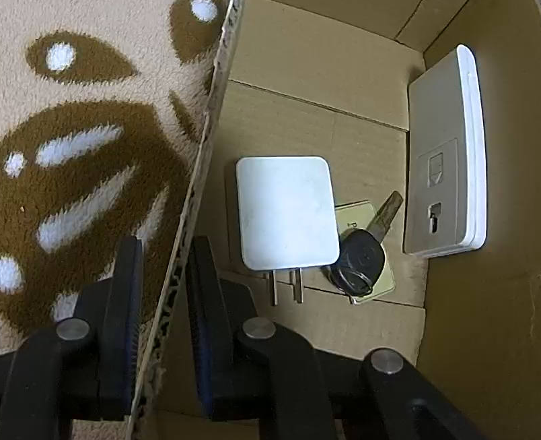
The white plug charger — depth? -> about 17.9 cm
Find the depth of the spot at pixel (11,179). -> about 16.8 cm
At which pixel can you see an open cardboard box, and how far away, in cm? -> (506,242), 16.7 cm
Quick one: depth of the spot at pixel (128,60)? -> about 20.0 cm
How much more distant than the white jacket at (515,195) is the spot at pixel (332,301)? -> not in the image
